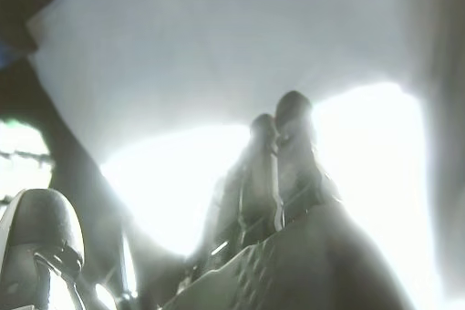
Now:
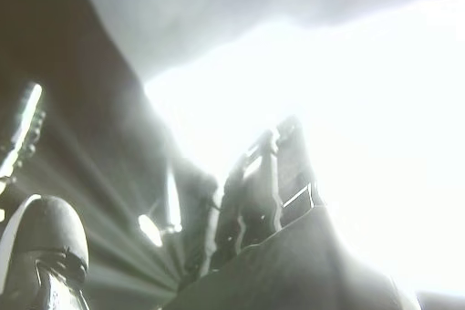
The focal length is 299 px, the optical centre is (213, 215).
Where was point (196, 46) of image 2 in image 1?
[143, 138]
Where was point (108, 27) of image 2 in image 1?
[66, 122]
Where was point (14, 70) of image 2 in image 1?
out of view
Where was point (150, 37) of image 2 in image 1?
[104, 131]
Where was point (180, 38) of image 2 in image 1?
[129, 132]
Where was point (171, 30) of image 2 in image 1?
[121, 126]
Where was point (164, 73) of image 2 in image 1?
[116, 158]
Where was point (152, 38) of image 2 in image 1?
[105, 131]
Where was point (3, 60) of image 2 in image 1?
out of view
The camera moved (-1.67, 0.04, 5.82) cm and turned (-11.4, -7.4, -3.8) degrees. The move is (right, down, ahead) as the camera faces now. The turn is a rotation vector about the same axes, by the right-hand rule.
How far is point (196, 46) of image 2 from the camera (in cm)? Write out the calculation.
Match in image 1: (143, 138)
Lens distortion: small
With the camera's turn undone = (143, 138) rotated by (11.4, 7.4, 3.8) degrees = (187, 69)
Parallax in y = 69 − 46 = 23 px
Pixels from centre = 69 − 215 = -146 px
Depth = (focal length × move down − pixels from centre × move ahead) ÷ parallax = (299 × 0.04 − (-146) × 5.82) ÷ 23 = (11.96 − (-849.72)) ÷ 23 = 861.68 ÷ 23 = 37.5 cm
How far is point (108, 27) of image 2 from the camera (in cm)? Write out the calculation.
Match in image 1: (66, 122)
Lens distortion: small
With the camera's turn undone = (66, 122) rotated by (11.4, 7.4, 3.8) degrees = (109, 50)
Parallax in y = 50 − 27 = 23 px
Pixels from centre = 50 − 215 = -165 px
Depth = (focal length × move down − pixels from centre × move ahead) ÷ parallax = (299 × 0.04 − (-165) × 5.82) ÷ 23 = (11.96 − (-960.3)) ÷ 23 = 972.26 ÷ 23 = 42.3 cm
